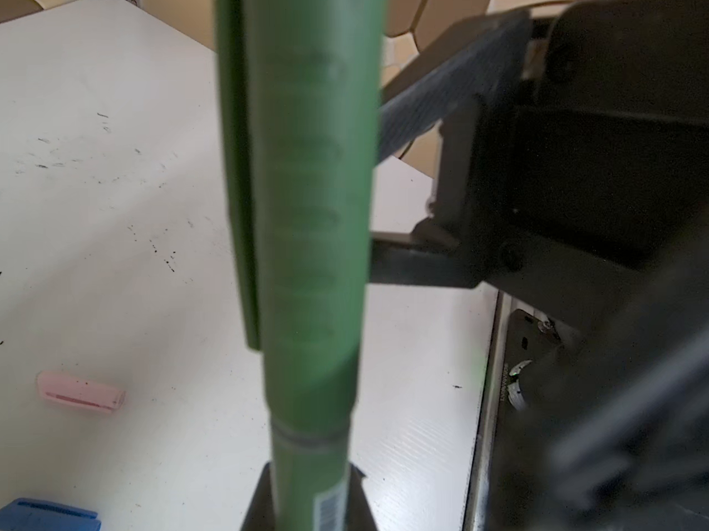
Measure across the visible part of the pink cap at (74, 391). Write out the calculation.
True span ≈ 6.1 cm
Endpoints: (36, 380), (121, 405)
Span in pixels = √((121 − 36)² + (405 − 380)²) = 89 px
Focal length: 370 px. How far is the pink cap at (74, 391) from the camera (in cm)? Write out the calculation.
Distance = focal length × true span / span in pixels = 370 × 6.1 / 89 = 25.4 cm
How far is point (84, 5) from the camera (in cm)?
55.0
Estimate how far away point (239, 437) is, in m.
0.287
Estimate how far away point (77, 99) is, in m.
0.439
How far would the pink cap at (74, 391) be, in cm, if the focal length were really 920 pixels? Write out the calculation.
Distance = focal length × true span / span in pixels = 920 × 6.1 / 89 = 63.1 cm
